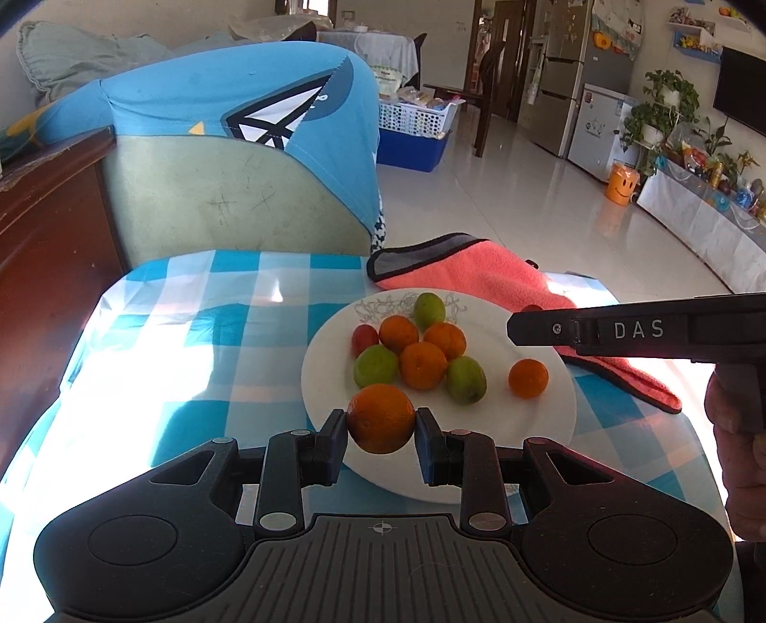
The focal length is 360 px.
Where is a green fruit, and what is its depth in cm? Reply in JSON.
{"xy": [467, 379], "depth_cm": 23.9}
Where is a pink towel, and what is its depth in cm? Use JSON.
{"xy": [458, 262], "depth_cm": 36.2}
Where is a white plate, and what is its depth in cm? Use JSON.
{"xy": [509, 418], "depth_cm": 23.9}
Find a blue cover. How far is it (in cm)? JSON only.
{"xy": [301, 98], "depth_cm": 28.4}
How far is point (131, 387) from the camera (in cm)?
23.7
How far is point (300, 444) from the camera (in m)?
0.101
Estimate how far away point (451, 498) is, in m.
0.184
